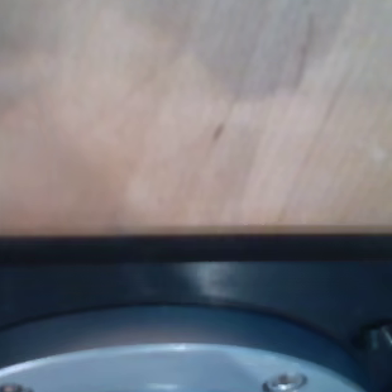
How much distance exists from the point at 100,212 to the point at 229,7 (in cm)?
4.4

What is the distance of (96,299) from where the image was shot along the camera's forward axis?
0.138 metres

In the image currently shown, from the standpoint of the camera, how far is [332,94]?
4.67 inches

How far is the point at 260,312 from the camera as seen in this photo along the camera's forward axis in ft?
0.487

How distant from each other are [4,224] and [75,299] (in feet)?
0.063

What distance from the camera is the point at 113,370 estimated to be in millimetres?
141

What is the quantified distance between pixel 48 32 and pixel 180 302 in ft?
0.199

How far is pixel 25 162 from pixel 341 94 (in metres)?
0.049

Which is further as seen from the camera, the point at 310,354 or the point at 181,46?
the point at 310,354

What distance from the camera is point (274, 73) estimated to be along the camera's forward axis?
11.3cm

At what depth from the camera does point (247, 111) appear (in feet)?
0.387

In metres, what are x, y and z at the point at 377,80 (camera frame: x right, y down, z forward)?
(0.027, -0.017, 0.118)

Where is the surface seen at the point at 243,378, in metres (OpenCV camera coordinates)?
(0.009, 0.035, 0.151)

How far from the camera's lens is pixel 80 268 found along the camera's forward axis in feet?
0.430

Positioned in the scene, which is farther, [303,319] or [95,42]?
[303,319]

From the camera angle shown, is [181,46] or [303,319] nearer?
[181,46]

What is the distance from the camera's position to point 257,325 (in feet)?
0.479

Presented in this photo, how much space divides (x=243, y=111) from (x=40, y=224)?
0.040 m

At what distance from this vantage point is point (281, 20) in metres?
0.107

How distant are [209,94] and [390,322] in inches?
2.79

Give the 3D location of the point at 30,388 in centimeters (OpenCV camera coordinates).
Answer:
(-3.1, 3.6, 14.1)
